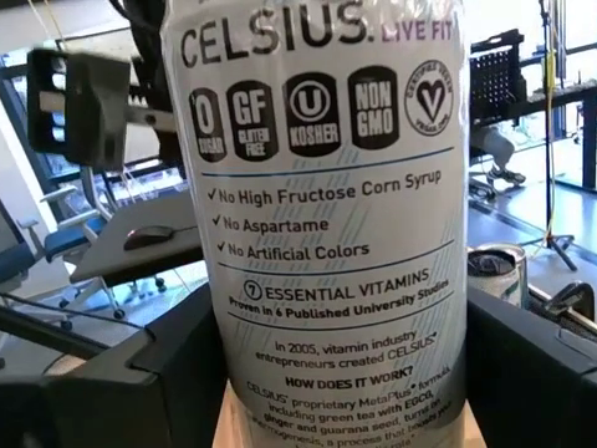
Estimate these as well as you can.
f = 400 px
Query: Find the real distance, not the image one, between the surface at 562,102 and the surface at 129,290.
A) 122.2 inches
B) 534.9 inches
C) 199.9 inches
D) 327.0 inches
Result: A
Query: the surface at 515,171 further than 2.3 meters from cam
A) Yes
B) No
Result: A
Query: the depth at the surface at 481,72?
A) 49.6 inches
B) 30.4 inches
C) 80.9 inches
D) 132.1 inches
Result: C
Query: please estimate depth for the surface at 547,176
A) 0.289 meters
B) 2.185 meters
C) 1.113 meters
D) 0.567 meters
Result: B
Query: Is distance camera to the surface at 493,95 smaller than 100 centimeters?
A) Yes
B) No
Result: B
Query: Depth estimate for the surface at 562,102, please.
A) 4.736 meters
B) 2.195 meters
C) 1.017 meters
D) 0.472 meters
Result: B
